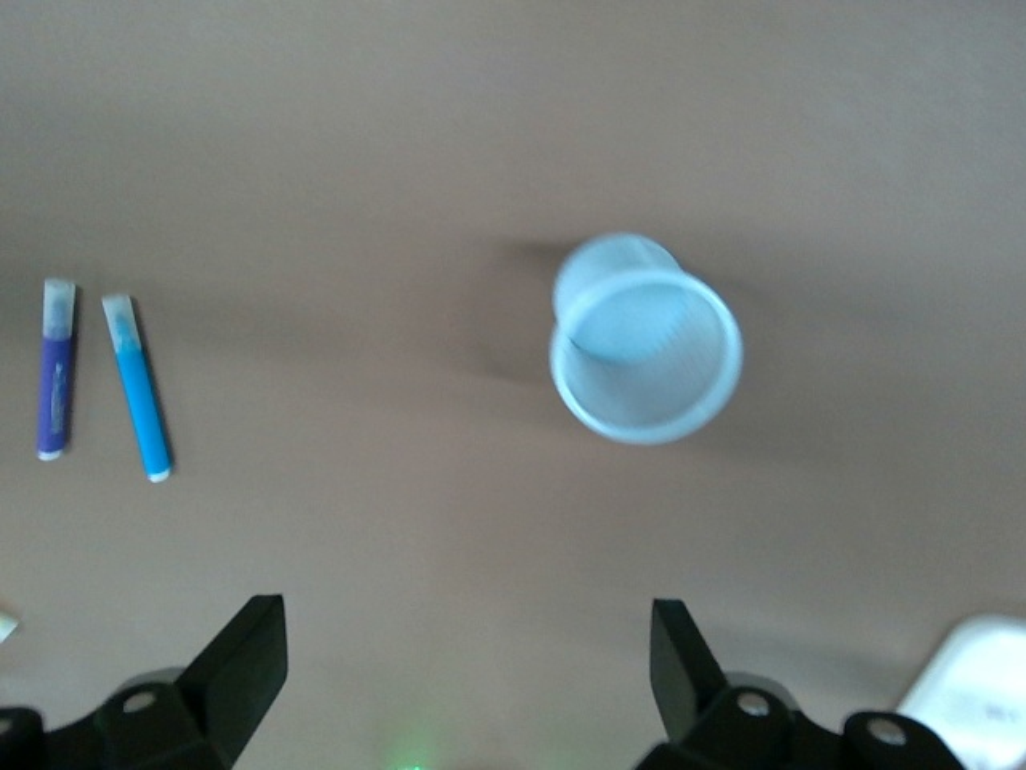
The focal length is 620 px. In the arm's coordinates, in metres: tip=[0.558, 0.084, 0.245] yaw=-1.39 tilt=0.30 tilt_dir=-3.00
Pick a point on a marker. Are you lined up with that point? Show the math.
Marker: pixel (119, 313)
Where the gripper would land: (499, 318)
Error right in the image ≈ -0.240 m
Error up in the image ≈ 0.008 m
Image right, in the arm's axes = (cos(yaw), sin(yaw)) = (cos(-1.39), sin(-1.39)) = (0.180, -0.984)
Image up, in the arm's axes = (-sin(yaw), cos(yaw)) = (0.984, 0.180)
Move = error right * image right + error up * image up = -0.240 * (0.180, -0.984) + 0.008 * (0.984, 0.180) = (-0.035, 0.238) m
Goal = tip + move = (0.558, 0.084) + (-0.035, 0.238) = (0.523, 0.322) m
Length of the move = sqrt((-0.035)^2 + 0.238^2) = 0.241 m
Lined up (within 0.02 m)? 0.241 >= 0.02, so no
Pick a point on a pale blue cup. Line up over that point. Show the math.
Pale blue cup: pixel (646, 353)
Where the gripper would land: (499, 318)
Error right in the image ≈ 0.093 m
Error up in the image ≈ -0.020 m
Image right, in the arm's axes = (cos(yaw), sin(yaw)) = (cos(-1.39), sin(-1.39)) = (0.180, -0.984)
Image up, in the arm's axes = (-sin(yaw), cos(yaw)) = (0.984, 0.180)
Move = error right * image right + error up * image up = 0.093 * (0.180, -0.984) + (-0.020) * (0.984, 0.180) = (-0.003, -0.095) m
Goal = tip + move = (0.558, 0.084) + (-0.003, -0.095) = (0.555, -0.011) m
Length of the move = sqrt((-0.003)^2 + (-0.095)^2) = 0.095 m
Lined up before the move (within 0.02 m)? 0.095 >= 0.02, so no
